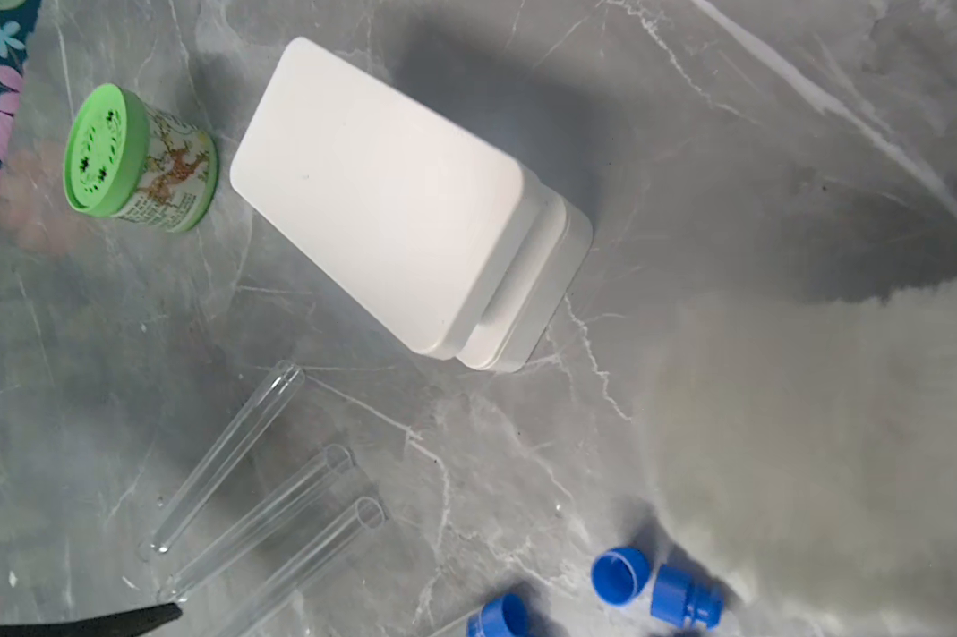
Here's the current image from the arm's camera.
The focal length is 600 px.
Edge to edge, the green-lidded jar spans 8.5cm.
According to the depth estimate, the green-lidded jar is 31.8cm from the camera.
